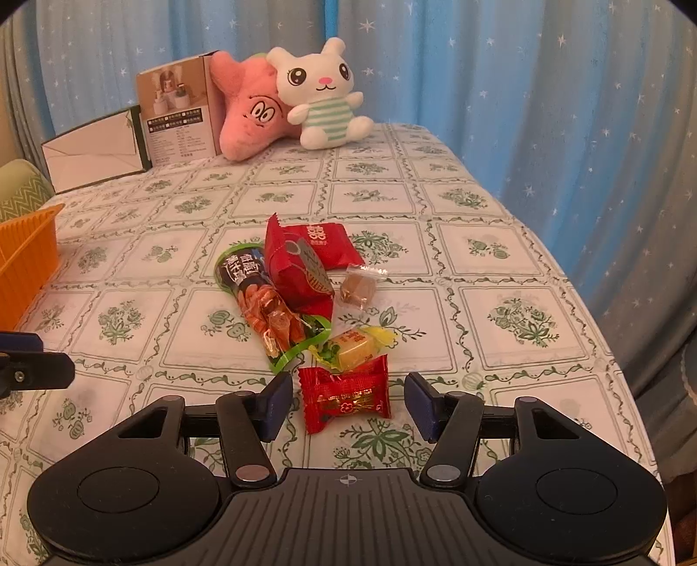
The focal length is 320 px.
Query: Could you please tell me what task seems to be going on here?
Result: The gripper seems to be about to pick up a small wrapped item from the table.
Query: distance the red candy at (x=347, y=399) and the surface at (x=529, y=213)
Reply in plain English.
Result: About 734 millimeters, straight-line.
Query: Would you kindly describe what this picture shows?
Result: A black two-jawed gripper faces several packaged snacks on a table with a patterned cover, with two plush toys, boxes and a blue starry curtain behind and part of an orange basket at the left.
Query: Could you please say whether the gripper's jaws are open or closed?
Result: The gripper's jaws are open.
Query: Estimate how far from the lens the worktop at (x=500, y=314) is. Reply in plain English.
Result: Somewhere near 210 millimeters.
